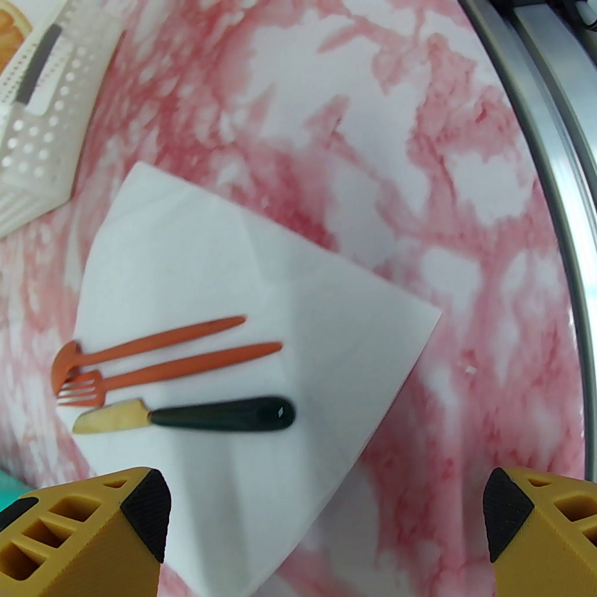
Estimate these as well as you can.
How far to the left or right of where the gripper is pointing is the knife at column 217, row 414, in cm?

left 3.7

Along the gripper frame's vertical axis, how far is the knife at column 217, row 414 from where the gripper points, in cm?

down 3.0

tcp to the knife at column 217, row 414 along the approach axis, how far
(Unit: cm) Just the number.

5.7

